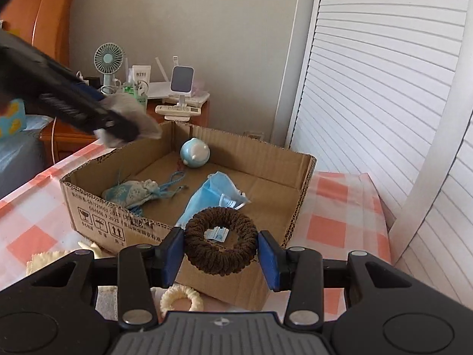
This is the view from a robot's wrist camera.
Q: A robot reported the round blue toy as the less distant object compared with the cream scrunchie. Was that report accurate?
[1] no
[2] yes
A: [1]
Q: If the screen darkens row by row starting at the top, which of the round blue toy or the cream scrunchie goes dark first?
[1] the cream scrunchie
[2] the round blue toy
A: [2]
